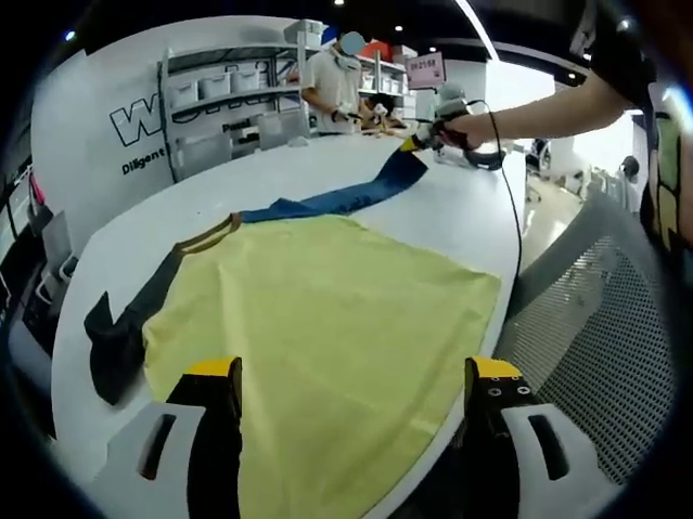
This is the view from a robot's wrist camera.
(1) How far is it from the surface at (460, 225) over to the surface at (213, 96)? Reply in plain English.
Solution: The surface at (460, 225) and the surface at (213, 96) are 230.3 centimetres apart.
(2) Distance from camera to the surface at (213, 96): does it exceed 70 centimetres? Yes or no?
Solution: yes
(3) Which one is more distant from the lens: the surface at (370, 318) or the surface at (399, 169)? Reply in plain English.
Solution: Between the surface at (370, 318) and the surface at (399, 169), the greater distance from the camera belongs to the surface at (399, 169).
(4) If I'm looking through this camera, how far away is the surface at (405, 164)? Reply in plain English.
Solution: Relative to the camera, the surface at (405, 164) sits at a depth of 48.8 centimetres.
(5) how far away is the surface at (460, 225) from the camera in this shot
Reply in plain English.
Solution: The distance between the lens and the surface at (460, 225) is 34.3 centimetres.
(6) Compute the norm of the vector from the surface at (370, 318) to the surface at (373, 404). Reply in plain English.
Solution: Between the surface at (370, 318) and the surface at (373, 404), the distance is 8.4 centimetres.
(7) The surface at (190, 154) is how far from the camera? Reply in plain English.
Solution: The surface at (190, 154) is at a depth of 147.3 centimetres.
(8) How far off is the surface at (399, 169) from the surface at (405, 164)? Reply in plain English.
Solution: The direct distance between the surface at (405, 164) and the surface at (399, 169) works out to 1.9 centimetres.
